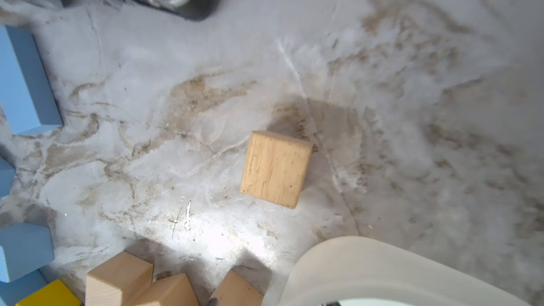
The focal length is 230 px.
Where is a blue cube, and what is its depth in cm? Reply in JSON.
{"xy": [13, 250], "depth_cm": 17.0}
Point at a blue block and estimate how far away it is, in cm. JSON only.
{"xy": [9, 50], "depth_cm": 14.7}
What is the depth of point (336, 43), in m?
0.12
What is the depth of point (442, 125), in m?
0.12
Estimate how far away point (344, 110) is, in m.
0.12
